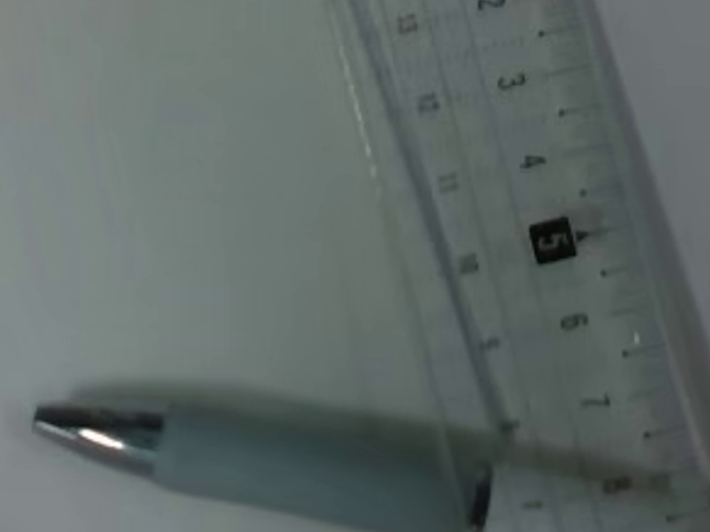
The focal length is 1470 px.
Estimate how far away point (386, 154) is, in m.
0.182
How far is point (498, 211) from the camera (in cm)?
18.2
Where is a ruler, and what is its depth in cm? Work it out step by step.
Pixel: (474, 52)
Opposite edges: (429, 357), (667, 295)
Span in the image = √((667 − 429)² + (357 − 295)²) = 246 px
Actual span ≈ 3.0 cm
Distance = focal length × actual span / span in the image = 1470 × 3.0 / 246 = 17.9 cm
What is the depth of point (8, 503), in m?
0.186
